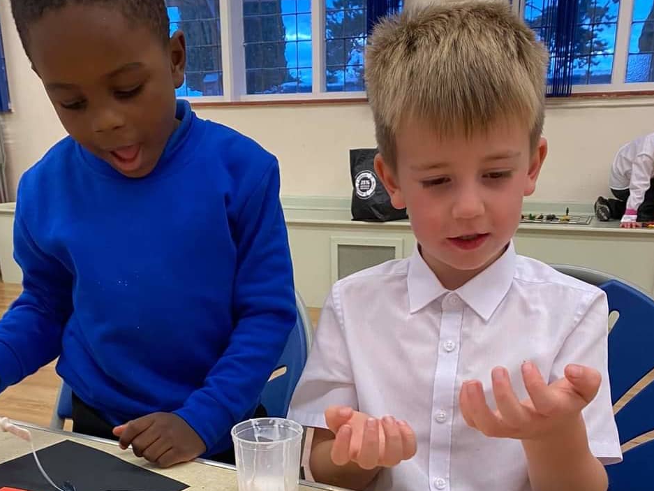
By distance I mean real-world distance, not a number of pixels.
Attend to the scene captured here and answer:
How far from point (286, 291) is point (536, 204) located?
10.0 ft

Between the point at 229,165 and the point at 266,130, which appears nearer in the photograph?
the point at 229,165

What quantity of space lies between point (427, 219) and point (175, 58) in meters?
0.41

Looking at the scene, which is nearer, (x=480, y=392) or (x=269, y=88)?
(x=480, y=392)

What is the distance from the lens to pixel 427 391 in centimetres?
74

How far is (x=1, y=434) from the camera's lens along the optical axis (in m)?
0.76

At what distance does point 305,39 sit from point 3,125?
2.50 m

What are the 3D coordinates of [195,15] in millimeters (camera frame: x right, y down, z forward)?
(-947, -1647, 4244)

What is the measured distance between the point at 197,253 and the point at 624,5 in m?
3.43

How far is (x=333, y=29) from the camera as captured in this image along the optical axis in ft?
12.9

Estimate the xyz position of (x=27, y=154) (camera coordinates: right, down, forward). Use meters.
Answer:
(-2.34, -0.71, 4.60)

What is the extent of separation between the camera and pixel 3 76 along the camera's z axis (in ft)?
14.8

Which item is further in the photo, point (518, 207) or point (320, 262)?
point (320, 262)

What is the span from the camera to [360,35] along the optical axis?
3884mm

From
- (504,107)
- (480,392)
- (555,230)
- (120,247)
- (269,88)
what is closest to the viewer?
(480,392)

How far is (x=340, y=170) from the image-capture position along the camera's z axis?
393cm

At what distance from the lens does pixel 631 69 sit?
345cm

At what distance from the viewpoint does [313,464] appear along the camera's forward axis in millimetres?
752

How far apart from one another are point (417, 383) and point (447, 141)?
0.30 metres

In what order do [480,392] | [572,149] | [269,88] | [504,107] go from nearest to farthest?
[480,392] < [504,107] < [572,149] < [269,88]

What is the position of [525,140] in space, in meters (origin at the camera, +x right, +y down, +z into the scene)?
(0.22, -0.12, 0.67)

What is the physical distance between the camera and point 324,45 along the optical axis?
3.95 metres

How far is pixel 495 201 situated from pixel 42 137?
15.2ft
